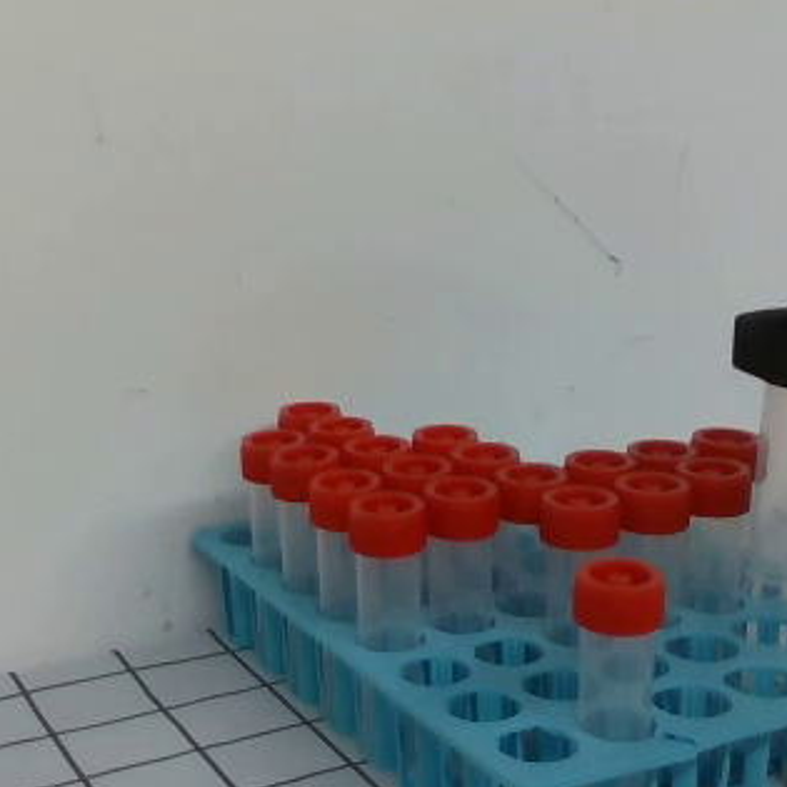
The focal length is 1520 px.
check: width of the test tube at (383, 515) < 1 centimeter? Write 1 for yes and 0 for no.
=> 0
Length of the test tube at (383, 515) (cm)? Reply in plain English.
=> I'd say 6.2 centimeters.
